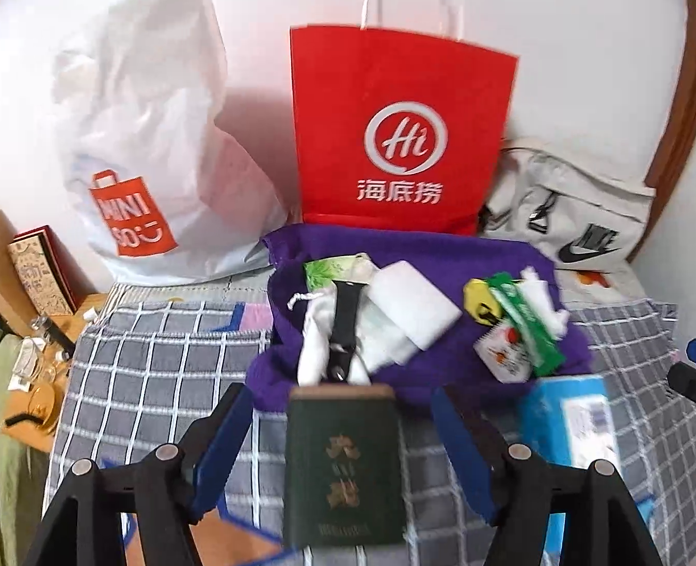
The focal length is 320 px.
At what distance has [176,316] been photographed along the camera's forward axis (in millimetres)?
321

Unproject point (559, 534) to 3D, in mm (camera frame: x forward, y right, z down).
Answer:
(143, 166, 188)

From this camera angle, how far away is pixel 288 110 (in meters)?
0.369

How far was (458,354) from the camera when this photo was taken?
1.003 ft

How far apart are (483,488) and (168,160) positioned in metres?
0.282

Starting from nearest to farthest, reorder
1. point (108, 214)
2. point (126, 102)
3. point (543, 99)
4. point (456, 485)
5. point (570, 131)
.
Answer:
point (126, 102) → point (456, 485) → point (108, 214) → point (543, 99) → point (570, 131)

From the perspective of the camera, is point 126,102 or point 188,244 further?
point 188,244

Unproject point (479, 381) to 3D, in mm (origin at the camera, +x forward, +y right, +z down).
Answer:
(283, 130, 95)

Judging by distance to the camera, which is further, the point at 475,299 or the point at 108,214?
the point at 475,299

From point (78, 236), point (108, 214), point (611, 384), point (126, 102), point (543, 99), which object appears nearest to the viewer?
point (126, 102)

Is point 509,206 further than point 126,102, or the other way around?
point 509,206

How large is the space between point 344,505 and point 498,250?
1.156ft

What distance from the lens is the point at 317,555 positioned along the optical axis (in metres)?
0.179

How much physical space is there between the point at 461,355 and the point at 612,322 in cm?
28.8

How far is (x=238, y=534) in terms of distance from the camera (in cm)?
18.4

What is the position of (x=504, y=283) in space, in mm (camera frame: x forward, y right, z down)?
(327, 176, -1)

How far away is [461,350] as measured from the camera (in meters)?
0.309

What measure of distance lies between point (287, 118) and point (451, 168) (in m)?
0.219

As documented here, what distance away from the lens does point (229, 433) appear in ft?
0.281

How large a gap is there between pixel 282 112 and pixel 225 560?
489 mm

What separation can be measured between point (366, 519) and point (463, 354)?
0.650ft

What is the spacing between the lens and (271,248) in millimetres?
338

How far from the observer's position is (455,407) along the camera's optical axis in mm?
92
